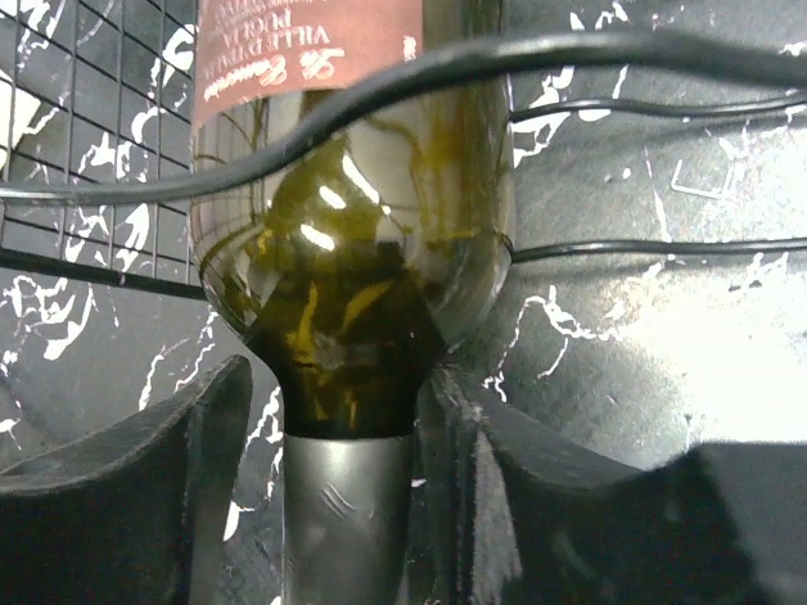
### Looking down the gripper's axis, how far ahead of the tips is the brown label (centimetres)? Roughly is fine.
2

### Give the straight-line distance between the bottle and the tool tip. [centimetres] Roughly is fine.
6

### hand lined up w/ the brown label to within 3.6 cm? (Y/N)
N

